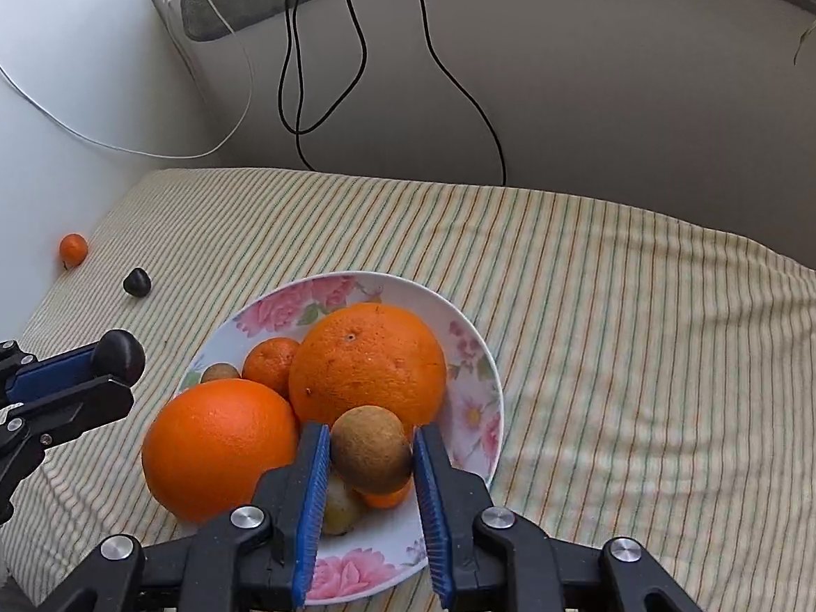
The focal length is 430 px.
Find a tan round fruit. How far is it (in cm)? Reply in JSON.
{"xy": [372, 454], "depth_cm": 11.3}
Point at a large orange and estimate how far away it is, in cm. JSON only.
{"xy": [209, 445], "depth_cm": 16.0}
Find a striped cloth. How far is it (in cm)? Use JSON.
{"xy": [709, 398], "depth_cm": 17.7}
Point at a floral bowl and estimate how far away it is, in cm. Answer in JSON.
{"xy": [380, 552], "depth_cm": 16.5}
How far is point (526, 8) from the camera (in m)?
0.276
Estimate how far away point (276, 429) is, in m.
0.176
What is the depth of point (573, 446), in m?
0.190
